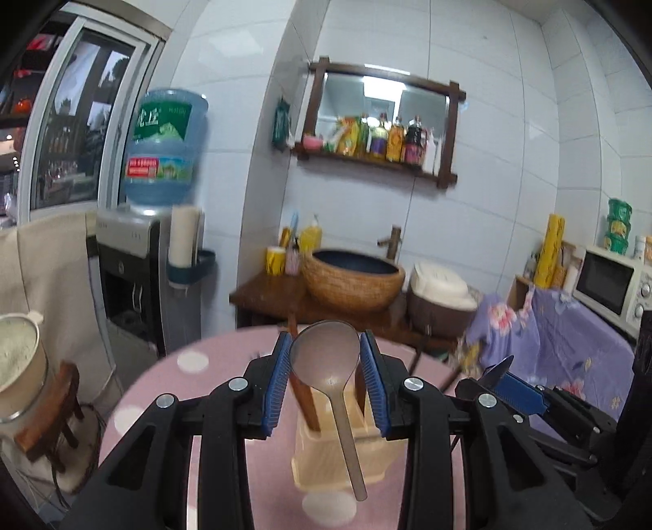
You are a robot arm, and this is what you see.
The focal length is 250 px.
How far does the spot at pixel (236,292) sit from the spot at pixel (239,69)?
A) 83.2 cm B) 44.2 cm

A) 83.2 cm

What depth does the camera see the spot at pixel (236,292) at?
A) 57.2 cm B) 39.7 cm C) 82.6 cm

C) 82.6 cm

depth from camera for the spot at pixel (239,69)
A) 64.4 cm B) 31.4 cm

A) 64.4 cm

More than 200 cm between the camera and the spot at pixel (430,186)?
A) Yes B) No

B) No

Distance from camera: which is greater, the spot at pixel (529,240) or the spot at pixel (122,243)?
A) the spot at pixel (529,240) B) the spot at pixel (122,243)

A) the spot at pixel (529,240)

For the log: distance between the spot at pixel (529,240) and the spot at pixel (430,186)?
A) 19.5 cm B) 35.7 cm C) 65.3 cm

C) 65.3 cm

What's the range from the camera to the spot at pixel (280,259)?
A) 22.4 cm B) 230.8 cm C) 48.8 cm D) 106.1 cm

D) 106.1 cm

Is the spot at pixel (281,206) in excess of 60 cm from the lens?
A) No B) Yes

B) Yes

